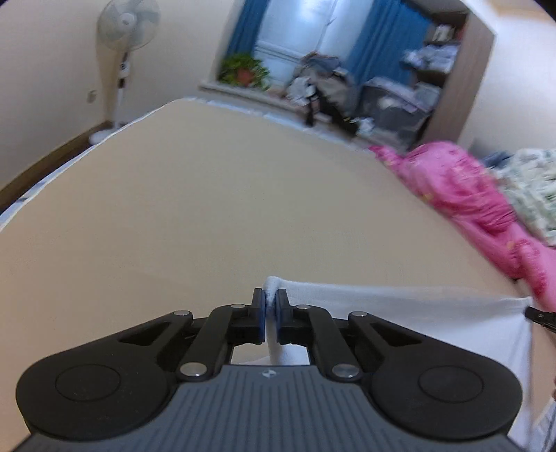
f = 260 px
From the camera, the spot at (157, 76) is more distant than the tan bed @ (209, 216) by 1.1 m.
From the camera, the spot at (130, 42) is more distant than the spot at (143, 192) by 0.8 m.
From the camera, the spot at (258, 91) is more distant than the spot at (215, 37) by 0.5 m.
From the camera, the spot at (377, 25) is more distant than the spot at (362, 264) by 1.4 m.
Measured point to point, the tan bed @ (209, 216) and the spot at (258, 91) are 1.9 m apart.
